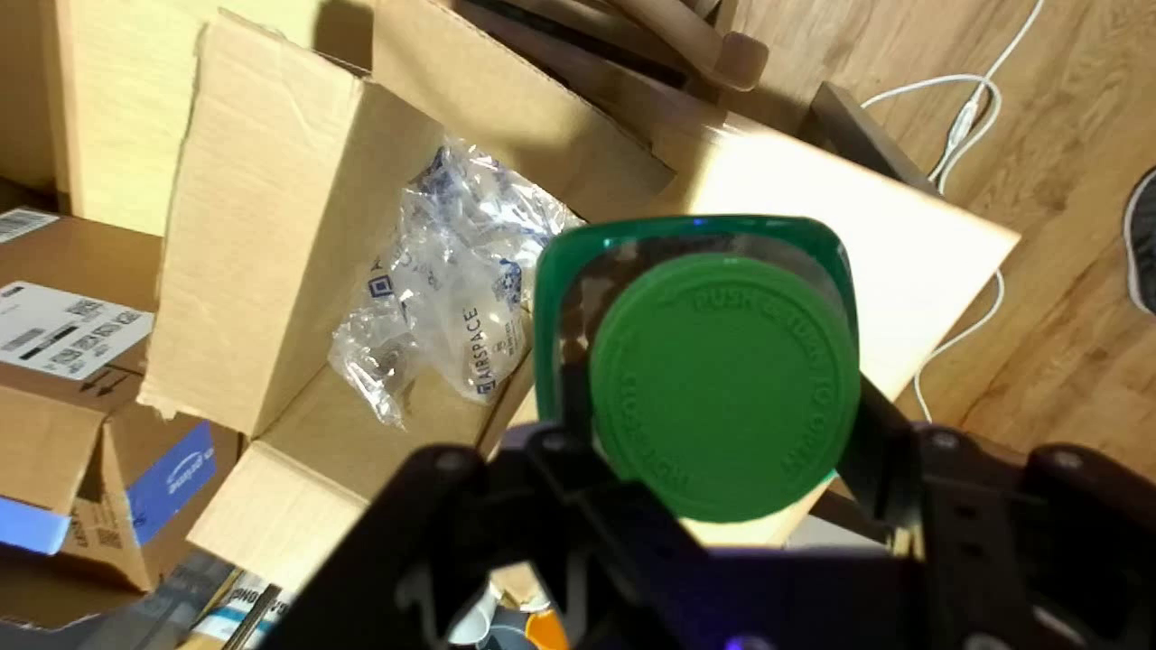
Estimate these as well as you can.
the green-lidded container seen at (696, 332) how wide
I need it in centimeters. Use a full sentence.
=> From the image, the width of the green-lidded container seen at (696, 332) is estimated at 7.6 centimeters.
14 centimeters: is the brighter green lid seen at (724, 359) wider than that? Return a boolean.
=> False
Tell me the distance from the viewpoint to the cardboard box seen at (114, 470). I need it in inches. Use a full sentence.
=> The camera sees the cardboard box seen at (114, 470) at a depth of 19.6 inches.
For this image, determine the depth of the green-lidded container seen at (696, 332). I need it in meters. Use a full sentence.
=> The distance between the lens and the green-lidded container seen at (696, 332) is 0.137 meters.
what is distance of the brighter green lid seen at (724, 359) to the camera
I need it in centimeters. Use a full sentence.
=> Along the camera's viewing axis, the brighter green lid seen at (724, 359) is 13.8 centimeters out.
